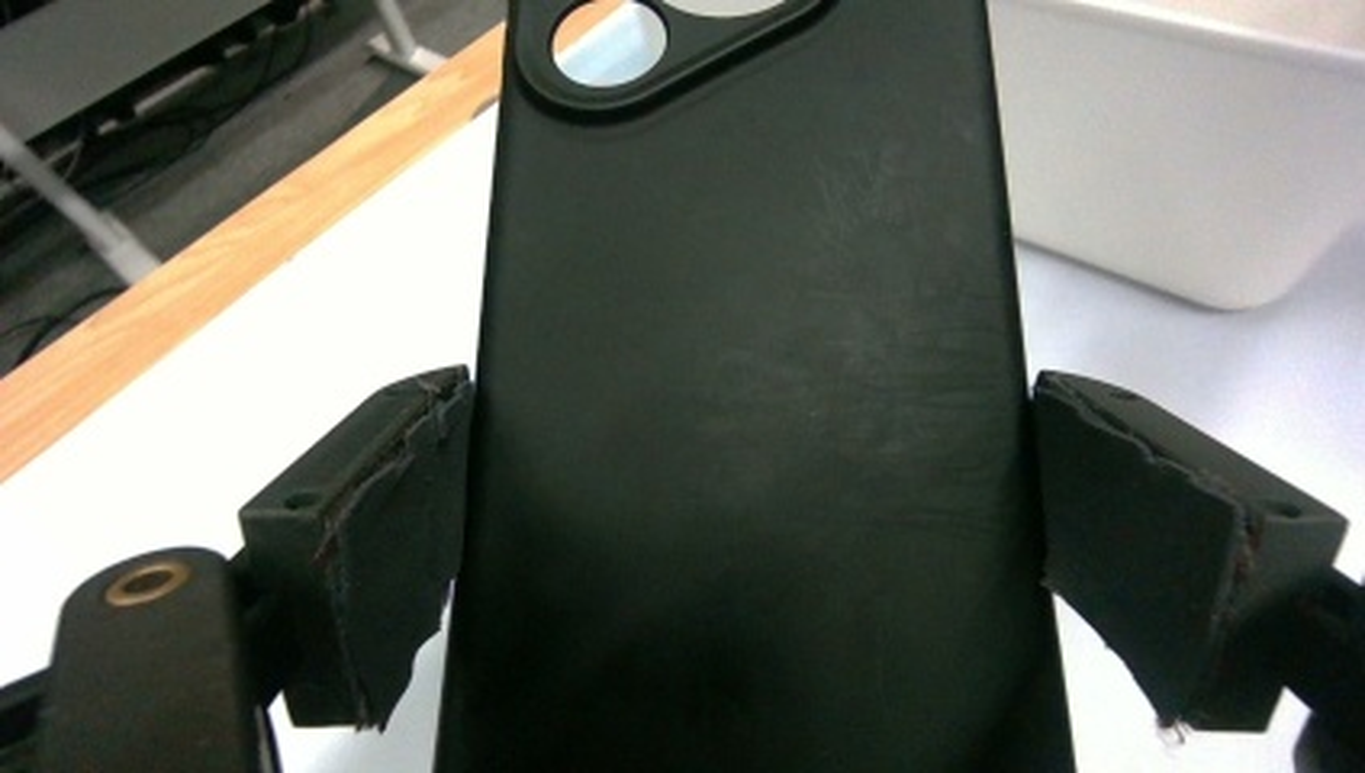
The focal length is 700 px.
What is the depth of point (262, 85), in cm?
172.1
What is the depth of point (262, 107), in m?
1.67
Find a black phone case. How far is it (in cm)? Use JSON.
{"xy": [751, 597], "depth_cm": 8.4}
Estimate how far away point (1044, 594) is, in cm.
8.5
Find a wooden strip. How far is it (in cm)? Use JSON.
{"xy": [107, 352], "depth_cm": 33.8}
